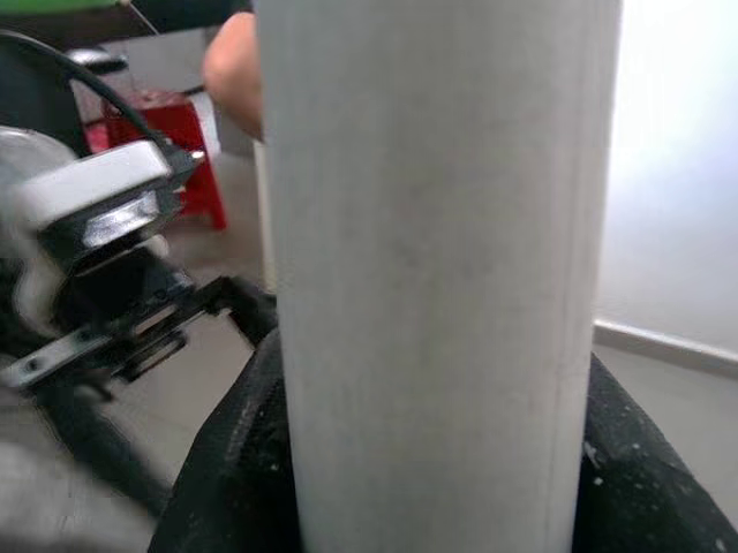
**Would you say the surface at 495,122 is behind the surface at 153,211, depth-wise, from the camera's view? Yes or no?**
No

**Would you say the surface at 90,333 is behind the surface at 521,476, depth-wise, from the camera's view? Yes or no?**
Yes

**Tell me how far into the scene the leg at 437,264 sits, measured from the camera. [millimetres]**
Roughly 51 mm

**Depth of the surface at 187,468 from the viewer, in millimetres?**
Roughly 61 mm

**Work out how far the surface at 580,501 is from the camera's viewpoint. [millimetres]**
Roughly 61 mm

**Camera distance of the surface at 574,106, in millimetres?**
Roughly 49 mm

**Checking: how far is the leg at 437,264 from the surface at 495,122, in millimetres?**
Roughly 16 mm

